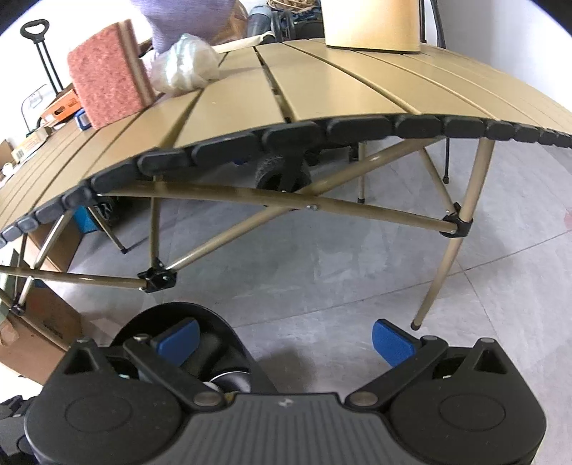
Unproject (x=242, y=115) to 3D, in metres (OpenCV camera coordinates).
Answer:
(-0.023, -0.072, 0.121)

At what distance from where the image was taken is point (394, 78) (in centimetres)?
15.1

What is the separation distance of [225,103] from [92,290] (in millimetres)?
879

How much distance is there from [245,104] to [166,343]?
13.1cm

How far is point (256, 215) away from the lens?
0.261m

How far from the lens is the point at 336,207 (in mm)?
244

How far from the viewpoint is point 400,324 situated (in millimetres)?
532

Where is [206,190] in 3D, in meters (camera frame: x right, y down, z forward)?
(-0.068, -0.056, 0.211)

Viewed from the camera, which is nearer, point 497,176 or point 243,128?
point 243,128

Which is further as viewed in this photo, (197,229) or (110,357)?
(197,229)

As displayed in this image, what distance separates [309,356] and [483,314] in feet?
1.402

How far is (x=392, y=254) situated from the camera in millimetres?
651

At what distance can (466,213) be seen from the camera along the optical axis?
0.894 ft

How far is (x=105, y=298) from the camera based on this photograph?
699mm

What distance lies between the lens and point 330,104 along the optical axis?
11.6cm

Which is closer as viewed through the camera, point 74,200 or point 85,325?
point 74,200

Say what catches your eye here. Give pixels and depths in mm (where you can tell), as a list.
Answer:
- tan slatted tabletop (340, 86): 138 mm
- pink-faced block (107, 82): 161 mm
- crumpled clear plastic wad (186, 66)

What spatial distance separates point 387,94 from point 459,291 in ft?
1.922
